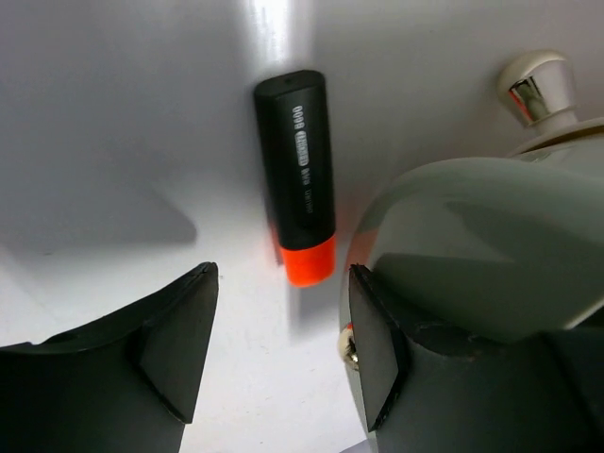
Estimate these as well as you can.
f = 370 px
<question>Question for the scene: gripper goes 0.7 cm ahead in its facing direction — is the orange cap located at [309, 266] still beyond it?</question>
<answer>yes</answer>
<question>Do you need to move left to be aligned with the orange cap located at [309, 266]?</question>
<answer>no</answer>
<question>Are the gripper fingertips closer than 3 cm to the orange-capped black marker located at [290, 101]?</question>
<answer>no</answer>
